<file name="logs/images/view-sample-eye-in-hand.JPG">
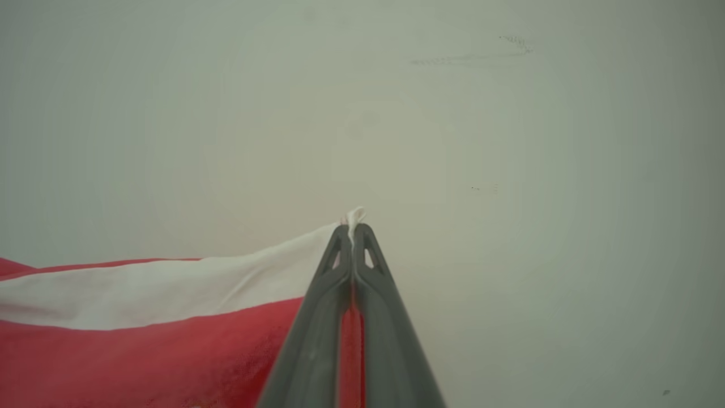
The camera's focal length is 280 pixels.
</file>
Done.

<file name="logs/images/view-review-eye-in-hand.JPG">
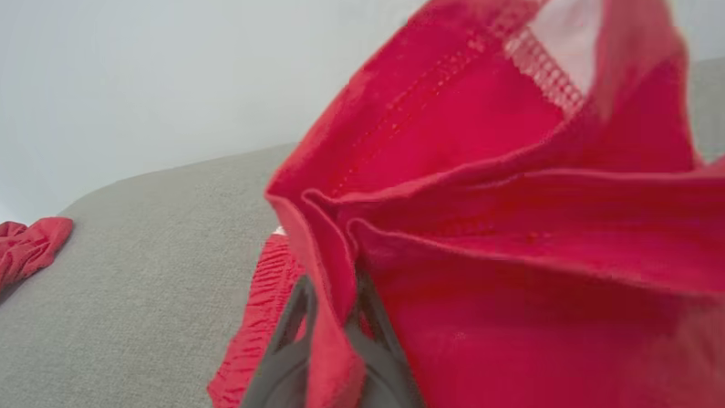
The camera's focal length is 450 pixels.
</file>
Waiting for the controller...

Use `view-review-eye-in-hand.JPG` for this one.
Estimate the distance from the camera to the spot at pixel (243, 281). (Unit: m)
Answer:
Maybe 0.266 m.
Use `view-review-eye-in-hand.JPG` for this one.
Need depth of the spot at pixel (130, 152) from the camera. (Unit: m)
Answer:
About 0.765 m.
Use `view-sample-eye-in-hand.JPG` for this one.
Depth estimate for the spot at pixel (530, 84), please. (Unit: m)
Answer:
The spot at pixel (530, 84) sits about 0.244 m away.
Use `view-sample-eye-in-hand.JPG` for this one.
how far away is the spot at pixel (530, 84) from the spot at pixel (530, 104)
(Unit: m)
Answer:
It comes to 0.018 m.
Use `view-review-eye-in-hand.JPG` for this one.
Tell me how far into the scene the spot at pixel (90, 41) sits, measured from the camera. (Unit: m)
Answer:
Looks like 0.651 m.
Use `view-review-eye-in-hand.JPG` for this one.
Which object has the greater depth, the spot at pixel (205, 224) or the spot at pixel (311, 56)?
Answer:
The spot at pixel (311, 56) is the more distant one.
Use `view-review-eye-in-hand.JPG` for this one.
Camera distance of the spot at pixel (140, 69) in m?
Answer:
0.653 m.
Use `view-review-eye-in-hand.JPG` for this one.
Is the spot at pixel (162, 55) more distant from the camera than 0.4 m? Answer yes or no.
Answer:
Yes
